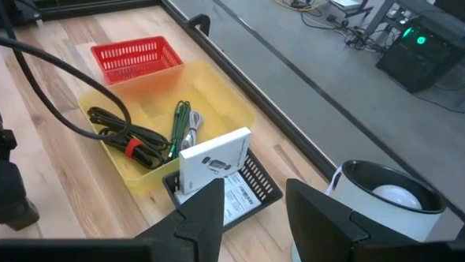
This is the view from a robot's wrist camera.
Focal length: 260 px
| the black basket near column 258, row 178 L-R distance from jaws | Right by 3.3 cm |
| TCP advance needed to reach the black basket | 29.1 cm |
